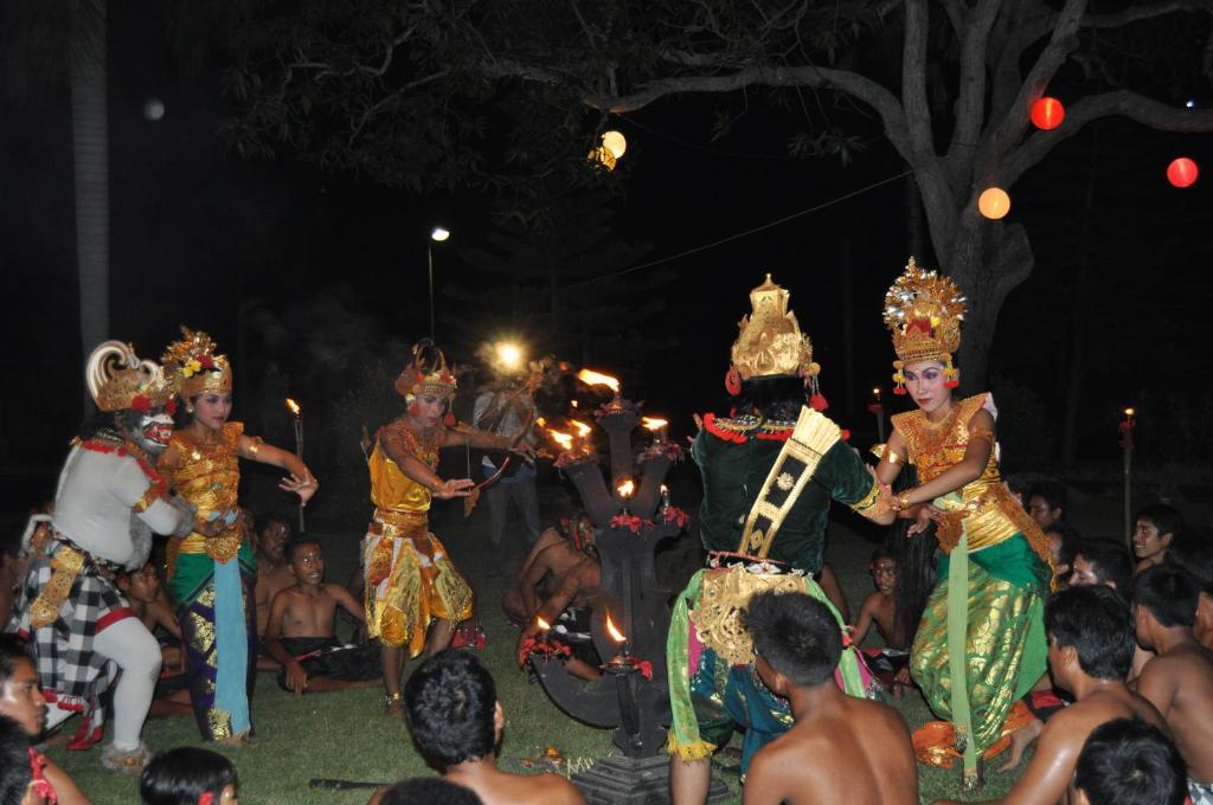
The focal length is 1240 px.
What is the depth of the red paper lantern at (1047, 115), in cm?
1064.8
